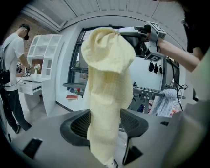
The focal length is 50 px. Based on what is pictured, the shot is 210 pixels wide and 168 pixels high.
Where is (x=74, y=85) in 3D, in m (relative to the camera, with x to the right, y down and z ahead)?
(-0.219, 0.009, 0.321)

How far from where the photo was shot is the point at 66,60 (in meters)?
1.020

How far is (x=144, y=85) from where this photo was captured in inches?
40.11

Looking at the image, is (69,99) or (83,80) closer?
(69,99)

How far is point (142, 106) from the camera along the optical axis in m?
0.922

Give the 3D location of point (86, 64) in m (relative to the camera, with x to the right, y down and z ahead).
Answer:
(-0.540, -0.562, 1.310)

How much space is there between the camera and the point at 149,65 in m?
0.949

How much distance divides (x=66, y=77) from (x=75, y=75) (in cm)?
32.7

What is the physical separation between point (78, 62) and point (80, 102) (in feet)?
4.049

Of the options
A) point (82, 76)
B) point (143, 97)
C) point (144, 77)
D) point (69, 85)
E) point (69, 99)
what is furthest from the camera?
point (82, 76)

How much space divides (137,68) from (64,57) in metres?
1.809

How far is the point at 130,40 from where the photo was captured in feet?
0.445

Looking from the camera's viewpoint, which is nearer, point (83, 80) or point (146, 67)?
point (146, 67)

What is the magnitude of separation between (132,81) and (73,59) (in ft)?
5.506

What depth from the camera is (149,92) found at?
22.2 cm

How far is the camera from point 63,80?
1.104 metres

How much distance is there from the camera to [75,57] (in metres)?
1.246

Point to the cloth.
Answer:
(108,82)
